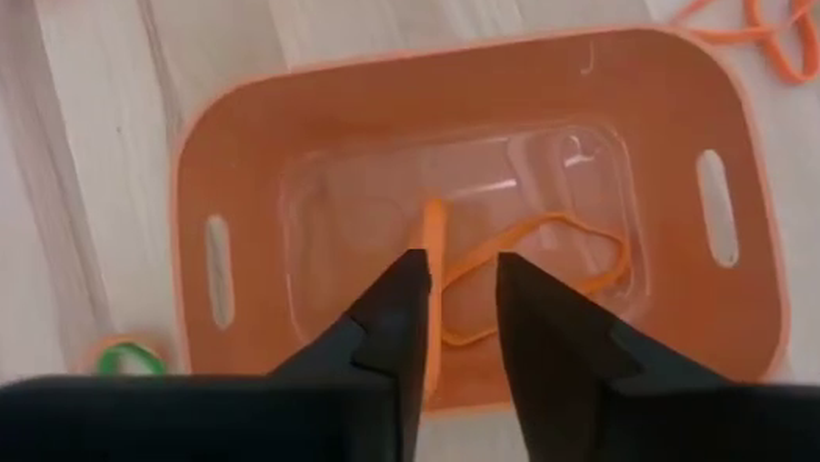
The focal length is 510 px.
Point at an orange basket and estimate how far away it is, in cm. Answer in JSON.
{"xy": [567, 124], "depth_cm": 18.9}
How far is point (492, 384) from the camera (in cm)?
17.1
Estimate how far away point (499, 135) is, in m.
0.19
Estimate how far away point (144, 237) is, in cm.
19.6
